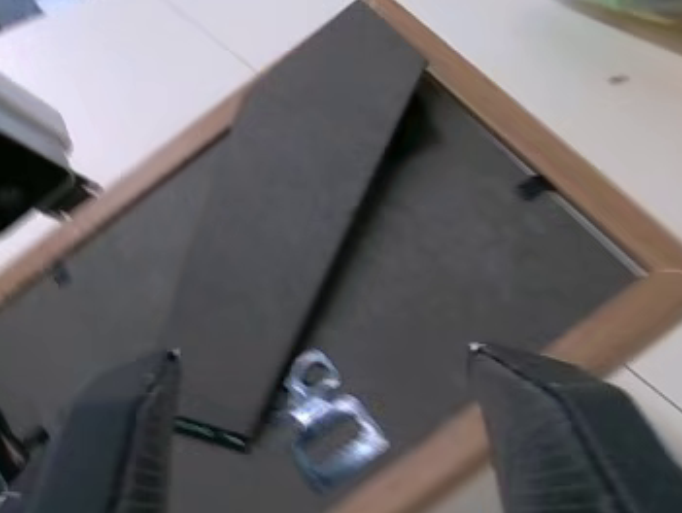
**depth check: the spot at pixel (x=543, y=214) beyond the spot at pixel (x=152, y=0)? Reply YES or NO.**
NO

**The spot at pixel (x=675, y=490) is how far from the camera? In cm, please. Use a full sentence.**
From the lens, the spot at pixel (x=675, y=490) is about 7 centimetres away.

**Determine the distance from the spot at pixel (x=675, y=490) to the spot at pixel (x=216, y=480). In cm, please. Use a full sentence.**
The spot at pixel (x=216, y=480) lies at a distance from the spot at pixel (x=675, y=490) of about 12 centimetres.

